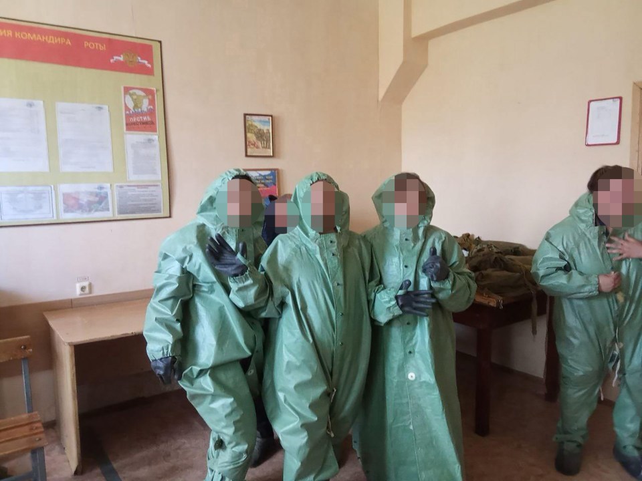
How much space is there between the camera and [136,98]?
290 centimetres

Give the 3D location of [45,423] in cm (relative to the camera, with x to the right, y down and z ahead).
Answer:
(-155, 103, 279)

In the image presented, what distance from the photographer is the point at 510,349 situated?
3416 mm

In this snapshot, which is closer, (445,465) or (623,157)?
(445,465)

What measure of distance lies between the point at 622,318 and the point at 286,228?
1595mm

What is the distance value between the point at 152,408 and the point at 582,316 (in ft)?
8.05

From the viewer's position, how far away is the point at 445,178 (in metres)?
3.80

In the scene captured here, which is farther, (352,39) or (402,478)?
(352,39)

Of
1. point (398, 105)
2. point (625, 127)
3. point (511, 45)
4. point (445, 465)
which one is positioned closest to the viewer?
point (445, 465)

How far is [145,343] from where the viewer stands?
9.79 ft

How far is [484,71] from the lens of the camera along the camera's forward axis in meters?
3.44

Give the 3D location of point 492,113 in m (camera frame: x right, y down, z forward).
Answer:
(1.18, -0.87, 3.42)

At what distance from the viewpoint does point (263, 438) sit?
2.52m

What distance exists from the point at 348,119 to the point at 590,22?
5.59ft

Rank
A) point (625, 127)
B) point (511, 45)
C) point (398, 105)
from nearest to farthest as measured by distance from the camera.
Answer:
point (625, 127), point (511, 45), point (398, 105)

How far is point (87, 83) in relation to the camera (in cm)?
275

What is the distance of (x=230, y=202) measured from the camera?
1843mm

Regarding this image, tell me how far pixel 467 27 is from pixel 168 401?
326cm

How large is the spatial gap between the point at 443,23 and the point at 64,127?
8.40ft

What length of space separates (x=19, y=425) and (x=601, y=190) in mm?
2567

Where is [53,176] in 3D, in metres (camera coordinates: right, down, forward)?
(-1.45, -0.35, 2.69)

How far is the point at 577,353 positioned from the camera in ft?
7.25

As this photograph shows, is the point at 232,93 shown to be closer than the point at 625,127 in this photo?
No
